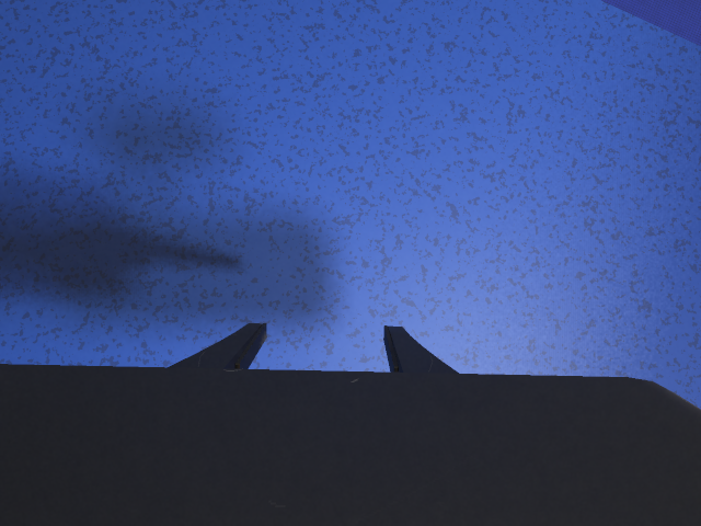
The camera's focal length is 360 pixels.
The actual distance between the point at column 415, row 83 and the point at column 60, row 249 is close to 25.3 cm.
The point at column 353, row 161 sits 23.6 cm from the camera.
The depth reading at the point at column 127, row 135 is 23.1 cm.
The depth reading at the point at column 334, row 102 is 24.1 cm.
